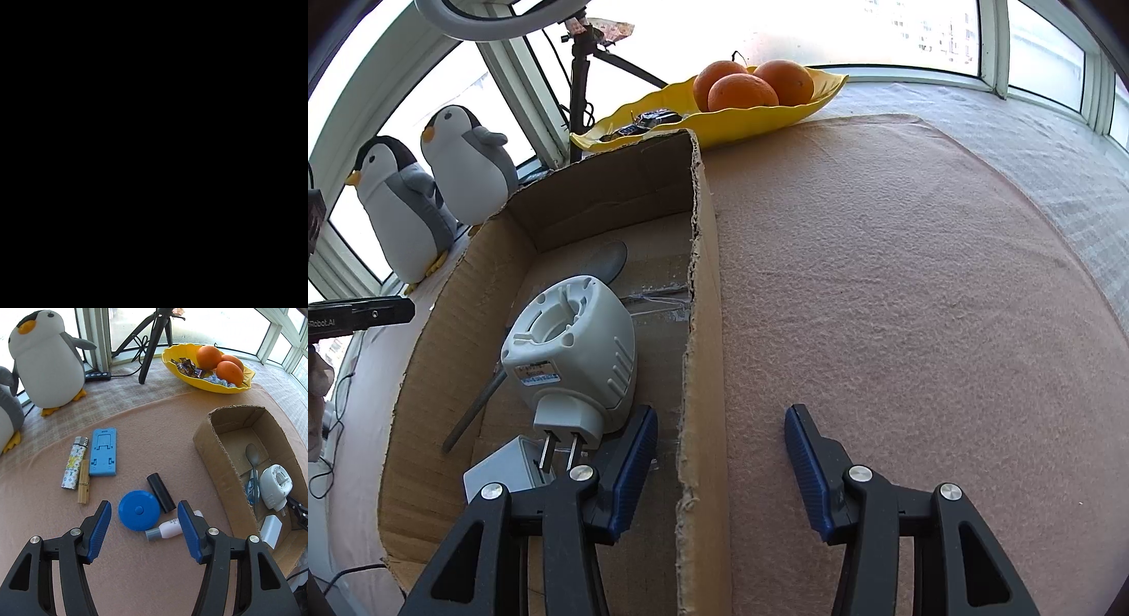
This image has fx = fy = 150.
- the blue phone stand seen at column 103, row 452 camera range: 0.196 m.
- the patterned lighter seen at column 74, row 463 depth: 0.181 m.
- the small white bottle seen at column 171, row 528 / the blue round case seen at column 139, row 510 distance: 0.043 m.
- the pink fleece cloth seen at column 159, row 421 depth: 0.236 m.
